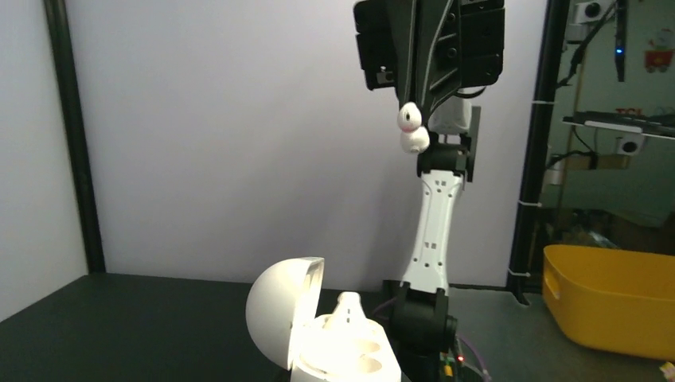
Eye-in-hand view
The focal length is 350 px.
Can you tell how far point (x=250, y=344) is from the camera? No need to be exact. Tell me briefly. Estimated at 588mm.
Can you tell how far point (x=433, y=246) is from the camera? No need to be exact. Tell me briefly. Estimated at 485mm.
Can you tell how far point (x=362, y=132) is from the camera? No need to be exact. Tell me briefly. Estimated at 746mm.
